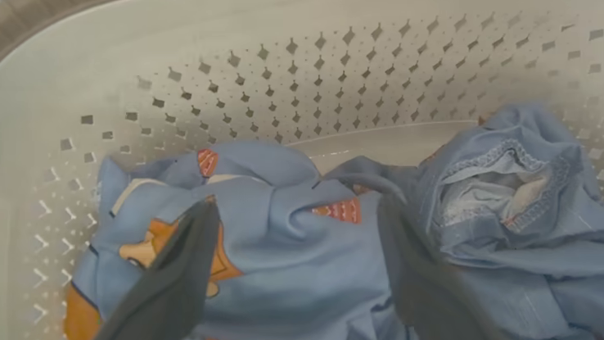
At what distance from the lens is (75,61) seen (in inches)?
5.18

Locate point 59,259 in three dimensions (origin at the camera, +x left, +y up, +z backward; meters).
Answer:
(0.099, -0.037, -0.168)

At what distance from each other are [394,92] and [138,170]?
120 millimetres

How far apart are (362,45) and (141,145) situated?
0.330 feet

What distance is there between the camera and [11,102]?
12.8 centimetres

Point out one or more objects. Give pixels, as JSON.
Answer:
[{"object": "clothes", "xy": [285, 246]}]

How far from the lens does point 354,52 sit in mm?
160

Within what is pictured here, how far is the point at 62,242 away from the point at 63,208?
0.050 ft

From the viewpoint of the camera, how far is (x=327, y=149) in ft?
0.70

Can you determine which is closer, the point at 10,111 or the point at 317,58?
the point at 10,111

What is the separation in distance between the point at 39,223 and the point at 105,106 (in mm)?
52

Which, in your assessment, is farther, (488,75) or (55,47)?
(488,75)

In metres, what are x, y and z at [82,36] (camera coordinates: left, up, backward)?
(0.070, 0.042, -0.126)

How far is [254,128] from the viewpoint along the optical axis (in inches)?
7.40

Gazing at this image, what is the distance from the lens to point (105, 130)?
0.16 metres

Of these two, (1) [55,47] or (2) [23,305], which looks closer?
(1) [55,47]

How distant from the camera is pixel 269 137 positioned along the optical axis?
0.20 meters

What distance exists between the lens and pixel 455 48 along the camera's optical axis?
0.17 m
